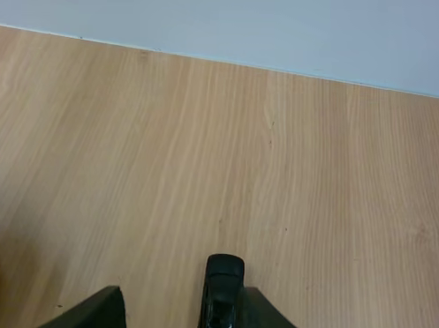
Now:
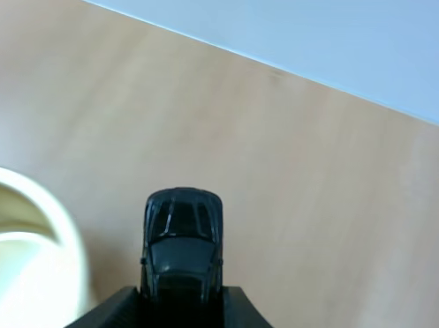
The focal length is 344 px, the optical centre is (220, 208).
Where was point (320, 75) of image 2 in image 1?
[180, 49]
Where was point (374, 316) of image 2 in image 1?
[261, 225]
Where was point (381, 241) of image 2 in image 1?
[255, 166]
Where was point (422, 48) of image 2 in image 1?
[247, 6]
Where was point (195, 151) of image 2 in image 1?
[78, 126]
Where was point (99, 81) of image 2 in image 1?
out of view
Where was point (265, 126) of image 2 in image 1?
[140, 96]
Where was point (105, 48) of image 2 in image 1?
out of view
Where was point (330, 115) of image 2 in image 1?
[196, 79]
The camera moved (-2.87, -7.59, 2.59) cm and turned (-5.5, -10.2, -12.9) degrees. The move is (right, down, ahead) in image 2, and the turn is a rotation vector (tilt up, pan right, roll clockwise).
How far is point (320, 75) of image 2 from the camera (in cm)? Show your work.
Same point in image 1: (180, 49)
Lens distortion: small
Without the rotation = (180, 49) rotated by (5.5, 10.2, 12.9) degrees = (283, 8)
Disparity in y = 8 − 75 = -67 px
Pixels from centre = 8 − 208 = -200 px
Depth = (focal length × move down − pixels from centre × move ahead) / disparity = (344 × (-7.59) − (-200) × 2.59) / (-67) = (-2610.96 − (-518)) / (-67) = -2092.96 / (-67) = 31.2 cm
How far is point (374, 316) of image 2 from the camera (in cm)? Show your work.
Same point in image 1: (261, 225)
Lens distortion: small
Without the rotation = (261, 225) rotated by (5.5, 10.2, 12.9) degrees = (323, 208)
Disparity in y = 208 − 316 = -108 px
Pixels from centre = 208 − 208 = 0 px
Depth = (focal length × move down − pixels from centre × move ahead) / disparity = (344 × (-7.59) − 0 × 2.59) / (-108) = (-2610.96 − 0) / (-108) = -2610.96 / (-108) = 24.2 cm
